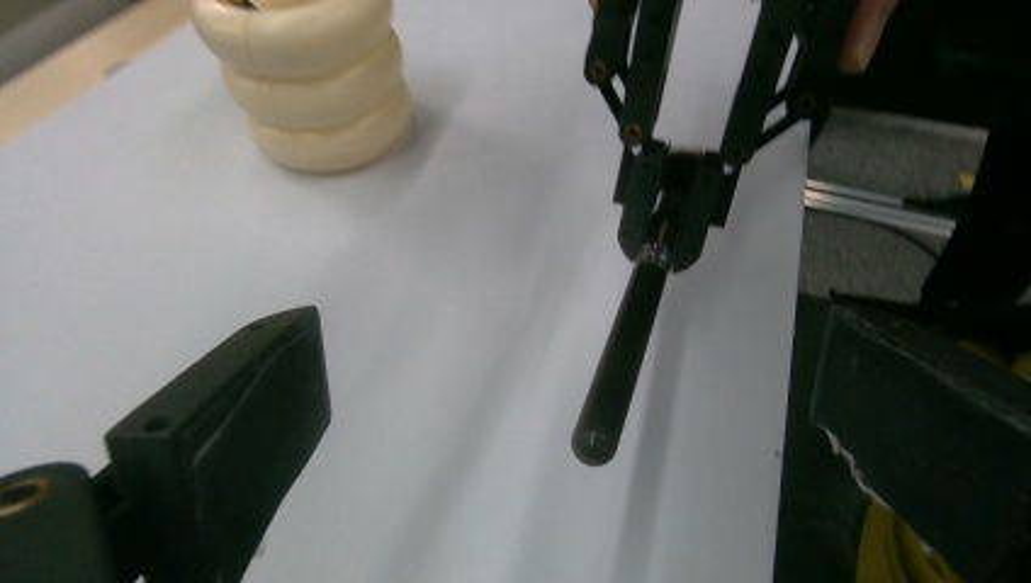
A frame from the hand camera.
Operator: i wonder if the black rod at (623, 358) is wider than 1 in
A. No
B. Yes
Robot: A
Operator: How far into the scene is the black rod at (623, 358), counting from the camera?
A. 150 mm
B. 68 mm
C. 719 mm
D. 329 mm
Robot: A
